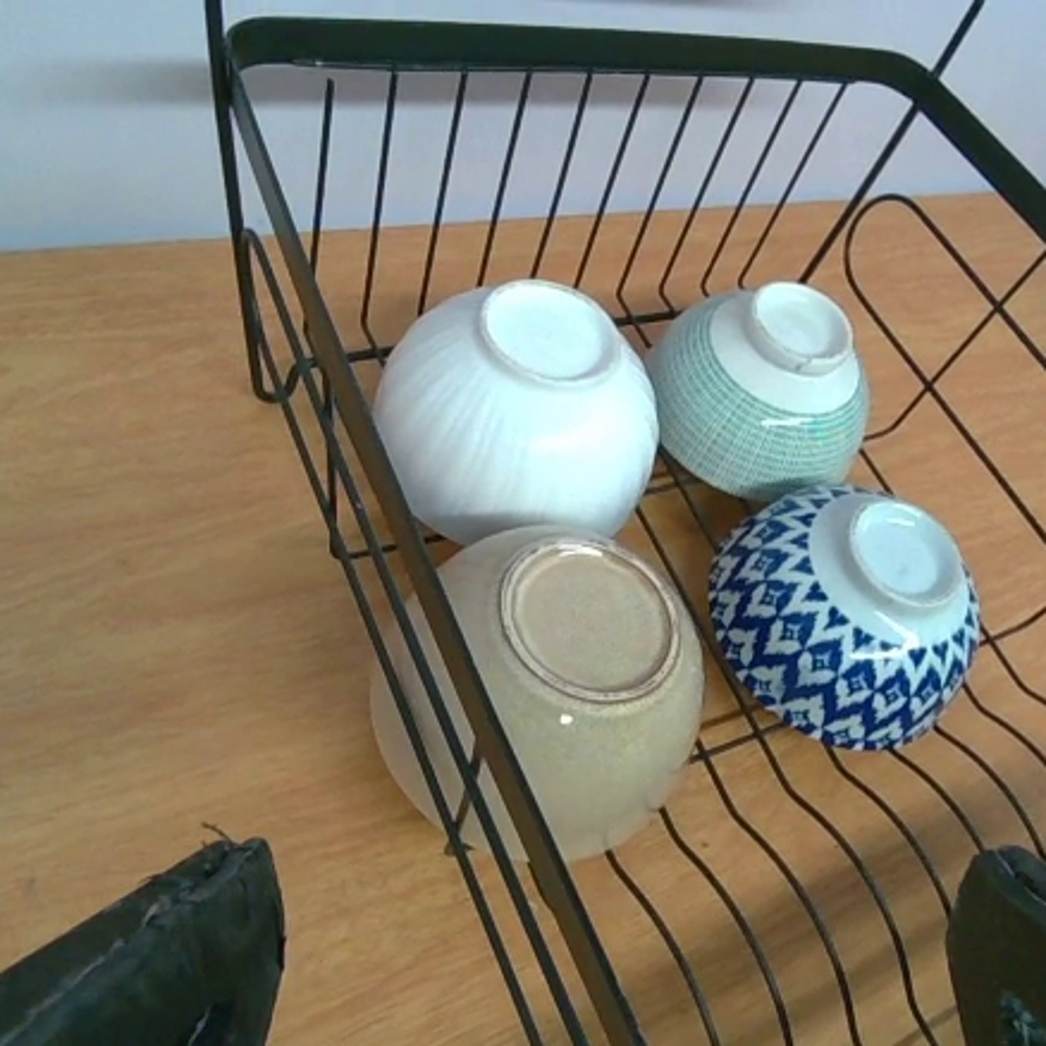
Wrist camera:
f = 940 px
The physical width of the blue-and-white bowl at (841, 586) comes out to 4 in.
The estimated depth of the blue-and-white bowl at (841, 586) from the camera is 14 in.
